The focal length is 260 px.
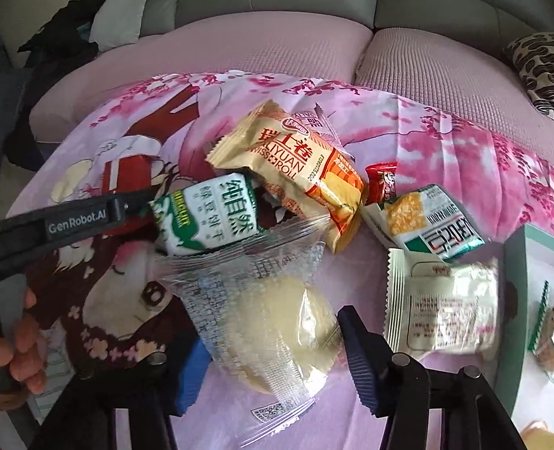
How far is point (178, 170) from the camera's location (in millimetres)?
205

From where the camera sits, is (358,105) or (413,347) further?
(358,105)

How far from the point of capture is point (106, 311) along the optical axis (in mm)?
148

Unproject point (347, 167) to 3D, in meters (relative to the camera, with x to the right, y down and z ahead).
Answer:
(0.046, -0.038, 0.159)

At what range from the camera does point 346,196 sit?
0.502 ft

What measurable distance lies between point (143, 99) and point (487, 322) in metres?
0.438

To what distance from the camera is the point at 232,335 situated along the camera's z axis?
0.311 ft

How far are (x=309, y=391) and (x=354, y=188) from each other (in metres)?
0.121

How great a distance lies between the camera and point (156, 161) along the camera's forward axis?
0.214 m

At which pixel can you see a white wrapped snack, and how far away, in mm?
(444,311), 104 mm

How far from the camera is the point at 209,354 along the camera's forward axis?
3.79 inches

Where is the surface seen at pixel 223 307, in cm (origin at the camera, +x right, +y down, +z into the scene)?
(-2.2, 3.4, 10.0)

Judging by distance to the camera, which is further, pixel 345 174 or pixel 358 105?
pixel 358 105

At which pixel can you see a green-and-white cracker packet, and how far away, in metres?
[424,221], 0.136 metres

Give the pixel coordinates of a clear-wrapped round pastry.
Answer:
(285, 330)

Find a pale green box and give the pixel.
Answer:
(520, 280)

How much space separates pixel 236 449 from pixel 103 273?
0.157 m

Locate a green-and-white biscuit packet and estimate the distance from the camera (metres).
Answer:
(209, 214), 0.147 metres

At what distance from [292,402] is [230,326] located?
43 mm

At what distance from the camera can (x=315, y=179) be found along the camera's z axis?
0.465 feet

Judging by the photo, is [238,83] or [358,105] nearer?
[358,105]

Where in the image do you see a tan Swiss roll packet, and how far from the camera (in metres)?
[291,164], 0.138 metres

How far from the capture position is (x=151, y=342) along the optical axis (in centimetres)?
13.6
